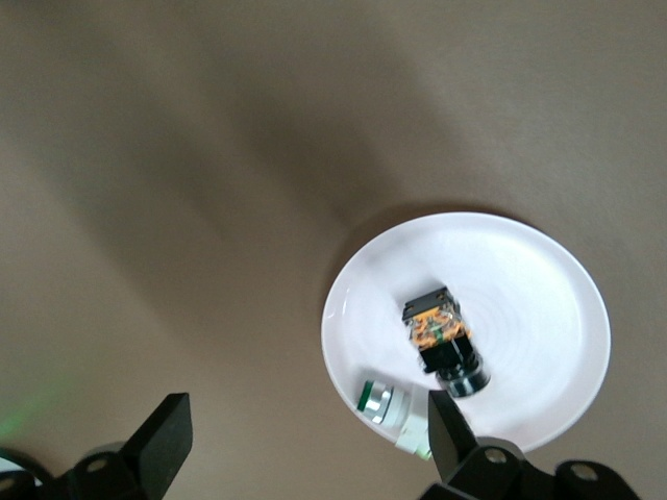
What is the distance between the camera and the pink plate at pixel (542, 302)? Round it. That's 26 centimetres.
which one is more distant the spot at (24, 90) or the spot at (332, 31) I'd go with the spot at (24, 90).
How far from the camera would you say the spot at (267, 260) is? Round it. That's 30 centimetres.
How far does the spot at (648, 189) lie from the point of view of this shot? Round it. 23 centimetres from the camera.
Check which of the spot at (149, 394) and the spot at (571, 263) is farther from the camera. The farther one is the spot at (149, 394).
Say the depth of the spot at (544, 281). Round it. Close to 26 centimetres.
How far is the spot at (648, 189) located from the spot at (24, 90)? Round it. It comes to 43 centimetres.
